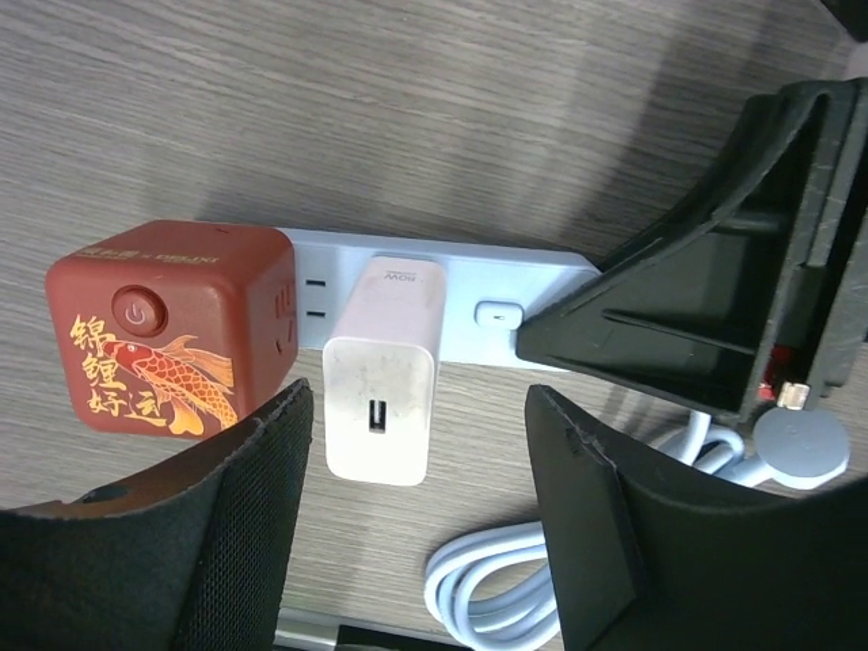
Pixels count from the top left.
Quick one: is the white plug at pixel (381, 353) under 0.02 m wide?

No.

how long the white plug at pixel (381, 353) is? A rough figure will do. Reply in plain English.

It's about 0.08 m long.

